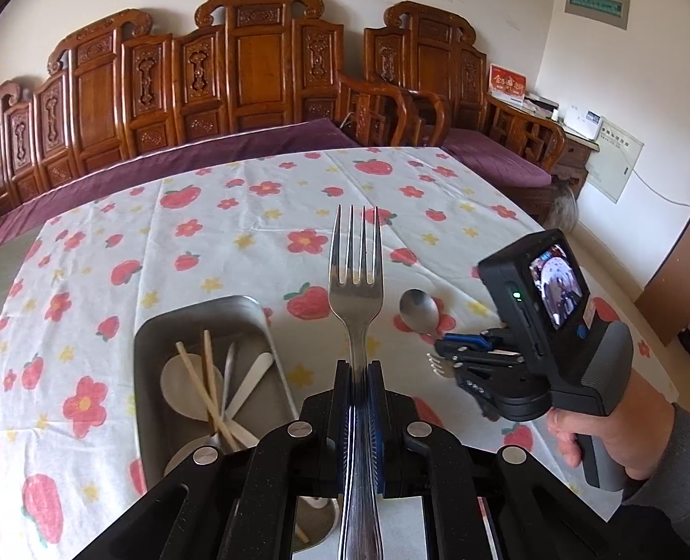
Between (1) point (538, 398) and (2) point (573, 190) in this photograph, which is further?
(2) point (573, 190)

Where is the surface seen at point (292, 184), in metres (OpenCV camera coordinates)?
(-0.093, -0.169, 0.517)

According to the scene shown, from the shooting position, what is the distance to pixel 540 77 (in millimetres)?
1361

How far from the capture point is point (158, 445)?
178mm

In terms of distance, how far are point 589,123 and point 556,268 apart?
5.910 feet

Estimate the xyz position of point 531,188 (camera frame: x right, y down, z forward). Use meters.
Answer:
(0.727, -0.372, 1.001)

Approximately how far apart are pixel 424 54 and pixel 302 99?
0.631 metres

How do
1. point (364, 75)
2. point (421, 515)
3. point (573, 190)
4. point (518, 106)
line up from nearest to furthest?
point (421, 515) < point (364, 75) < point (518, 106) < point (573, 190)

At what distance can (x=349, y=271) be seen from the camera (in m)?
0.168

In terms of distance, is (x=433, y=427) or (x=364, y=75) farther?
(x=364, y=75)

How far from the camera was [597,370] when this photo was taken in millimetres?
127

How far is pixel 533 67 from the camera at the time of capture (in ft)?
4.302

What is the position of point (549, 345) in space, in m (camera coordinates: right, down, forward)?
(0.113, 0.035, 0.139)

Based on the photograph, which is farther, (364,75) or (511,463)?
(364,75)

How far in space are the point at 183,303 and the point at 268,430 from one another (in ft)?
0.593

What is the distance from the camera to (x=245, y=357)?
0.270 meters

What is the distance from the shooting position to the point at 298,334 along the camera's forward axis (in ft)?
0.980

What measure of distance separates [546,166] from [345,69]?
0.987 meters

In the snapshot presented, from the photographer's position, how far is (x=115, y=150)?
0.897 meters

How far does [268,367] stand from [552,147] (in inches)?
56.42

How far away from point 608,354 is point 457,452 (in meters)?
0.152

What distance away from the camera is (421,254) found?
0.401 meters

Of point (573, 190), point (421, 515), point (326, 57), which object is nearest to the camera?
point (421, 515)
